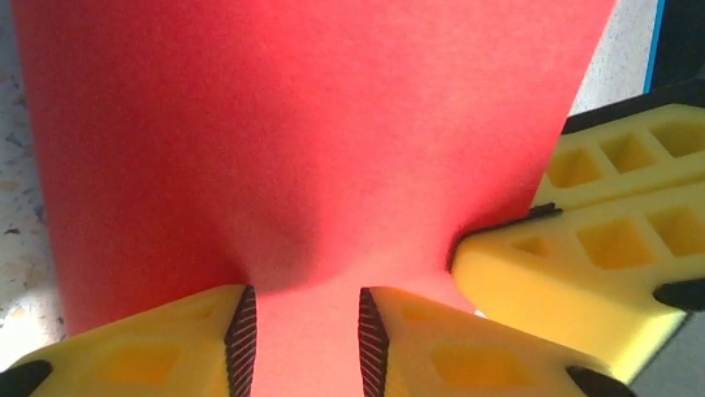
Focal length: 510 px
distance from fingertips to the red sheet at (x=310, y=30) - 2 inches
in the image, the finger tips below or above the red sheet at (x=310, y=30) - below
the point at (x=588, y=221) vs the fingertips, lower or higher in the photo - higher
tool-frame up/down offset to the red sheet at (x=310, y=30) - up 2 inches
